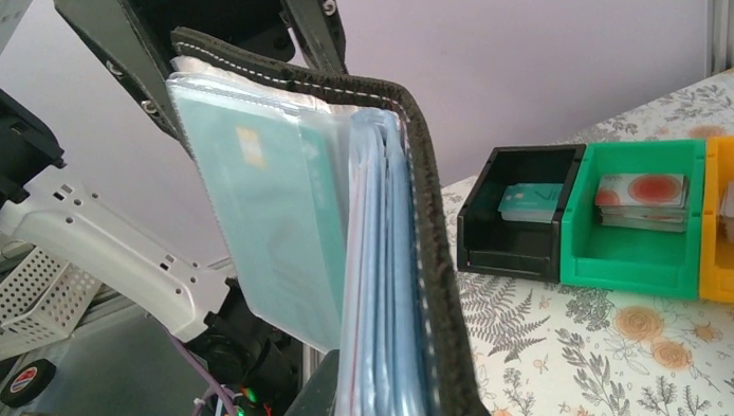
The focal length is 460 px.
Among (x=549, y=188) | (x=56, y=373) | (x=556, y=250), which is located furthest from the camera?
(x=56, y=373)

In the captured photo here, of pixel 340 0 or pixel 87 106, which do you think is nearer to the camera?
pixel 340 0

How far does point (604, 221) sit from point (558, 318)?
14.0cm

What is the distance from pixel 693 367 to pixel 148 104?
454 mm

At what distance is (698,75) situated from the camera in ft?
2.371

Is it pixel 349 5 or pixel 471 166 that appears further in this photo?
pixel 471 166

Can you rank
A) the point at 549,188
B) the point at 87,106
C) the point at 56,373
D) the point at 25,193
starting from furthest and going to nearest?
the point at 56,373 > the point at 87,106 > the point at 549,188 > the point at 25,193

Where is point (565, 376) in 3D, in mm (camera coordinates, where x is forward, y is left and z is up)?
(418, -187, -158)

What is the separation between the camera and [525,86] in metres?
0.703

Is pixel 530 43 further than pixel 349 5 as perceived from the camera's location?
Yes

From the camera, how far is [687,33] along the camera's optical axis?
0.682m

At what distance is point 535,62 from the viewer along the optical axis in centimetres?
68.5

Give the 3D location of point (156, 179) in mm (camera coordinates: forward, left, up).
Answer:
(722, 330, 45)

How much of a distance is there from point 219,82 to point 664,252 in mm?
513

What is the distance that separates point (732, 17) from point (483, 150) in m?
0.410

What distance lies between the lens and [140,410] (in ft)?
2.005

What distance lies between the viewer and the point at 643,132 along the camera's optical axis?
2.097 feet

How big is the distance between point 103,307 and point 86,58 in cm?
47.8

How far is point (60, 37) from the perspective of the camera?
23.53 inches

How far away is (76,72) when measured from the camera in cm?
62.3

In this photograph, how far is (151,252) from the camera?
1.398 ft

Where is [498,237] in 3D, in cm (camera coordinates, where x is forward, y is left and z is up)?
(59.1, -17.3, -3.9)

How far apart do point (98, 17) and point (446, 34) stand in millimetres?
565
